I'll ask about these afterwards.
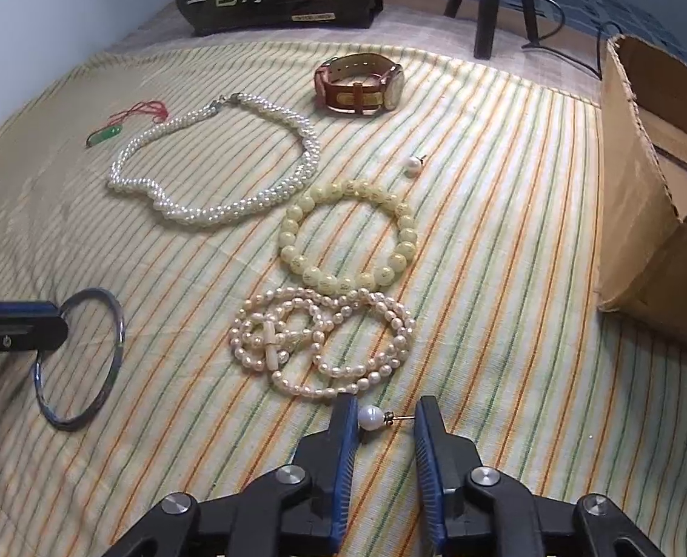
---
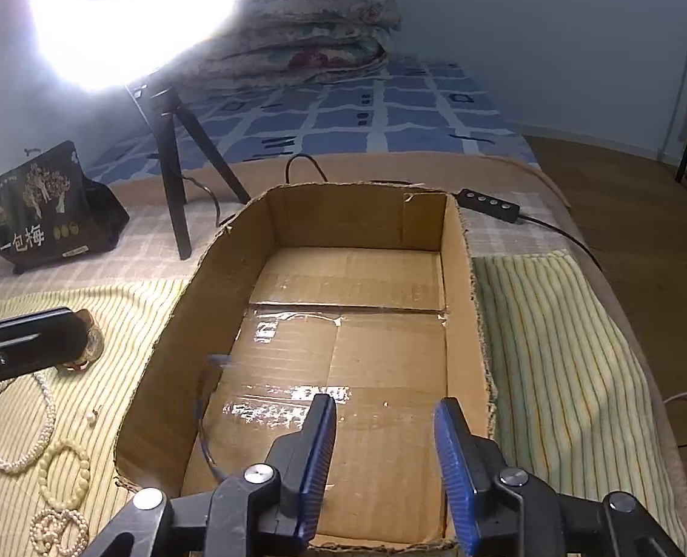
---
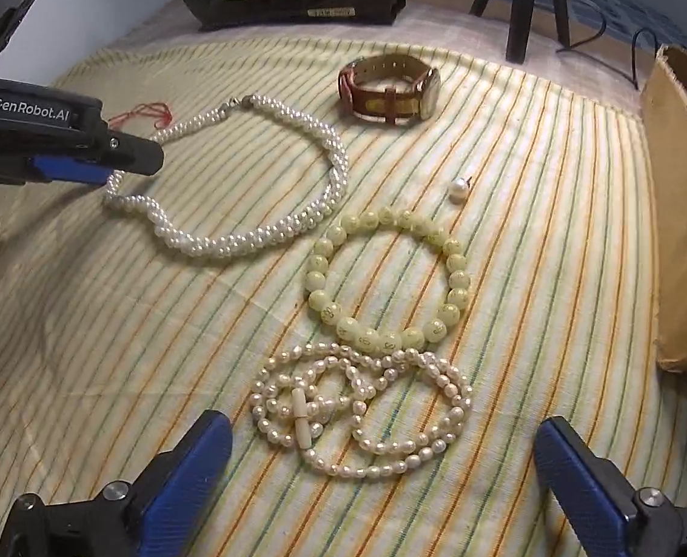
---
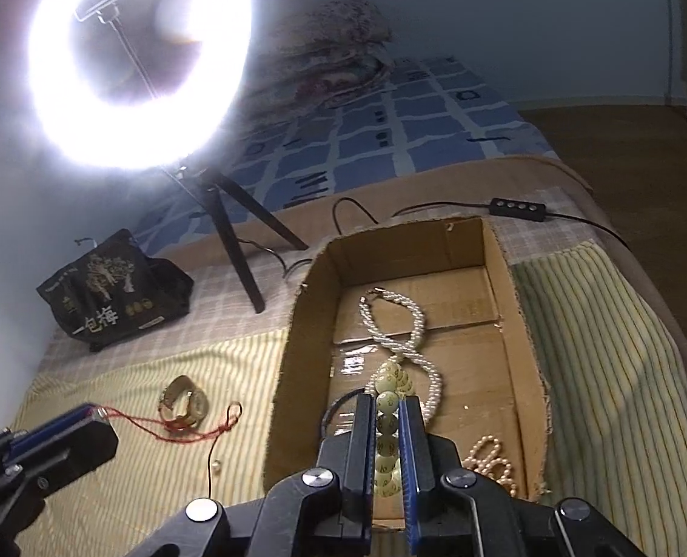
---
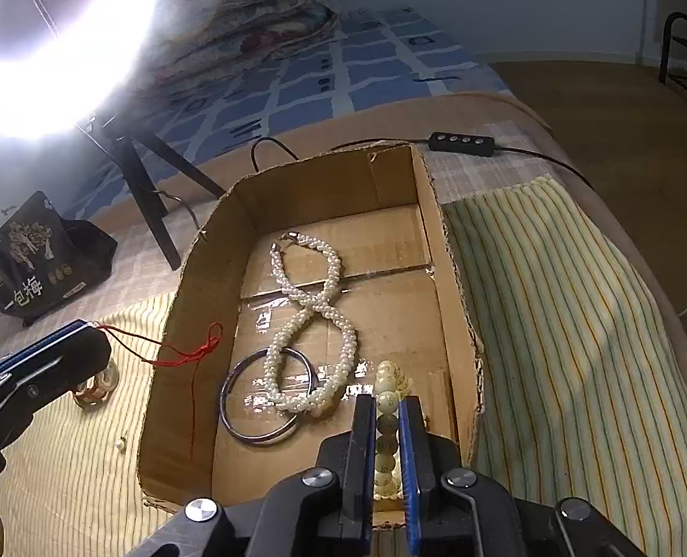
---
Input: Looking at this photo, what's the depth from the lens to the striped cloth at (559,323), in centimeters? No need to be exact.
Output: 21
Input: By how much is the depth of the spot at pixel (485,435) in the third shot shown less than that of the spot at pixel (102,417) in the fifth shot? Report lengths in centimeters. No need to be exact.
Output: 17
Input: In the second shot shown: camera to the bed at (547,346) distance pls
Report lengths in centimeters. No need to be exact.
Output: 24
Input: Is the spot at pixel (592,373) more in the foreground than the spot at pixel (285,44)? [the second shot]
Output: Yes.
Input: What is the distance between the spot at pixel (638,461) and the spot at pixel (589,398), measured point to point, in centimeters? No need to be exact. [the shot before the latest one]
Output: 7
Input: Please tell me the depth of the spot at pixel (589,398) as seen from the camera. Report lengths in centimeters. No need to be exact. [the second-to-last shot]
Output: 22
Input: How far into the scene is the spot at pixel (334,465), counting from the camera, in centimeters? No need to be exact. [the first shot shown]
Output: 8
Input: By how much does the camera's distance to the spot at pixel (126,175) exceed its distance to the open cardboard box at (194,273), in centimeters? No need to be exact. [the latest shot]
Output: 8
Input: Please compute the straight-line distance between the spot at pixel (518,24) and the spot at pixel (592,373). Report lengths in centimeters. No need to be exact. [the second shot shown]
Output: 156
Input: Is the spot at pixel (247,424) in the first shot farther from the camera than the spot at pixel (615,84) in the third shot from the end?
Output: No.
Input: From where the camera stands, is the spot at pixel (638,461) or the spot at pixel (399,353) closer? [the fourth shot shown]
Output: spot at pixel (638,461)
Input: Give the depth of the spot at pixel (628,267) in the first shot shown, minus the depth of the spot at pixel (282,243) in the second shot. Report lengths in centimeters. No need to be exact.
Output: -24
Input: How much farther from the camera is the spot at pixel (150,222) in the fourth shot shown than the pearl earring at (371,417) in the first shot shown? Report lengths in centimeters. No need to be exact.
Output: 78
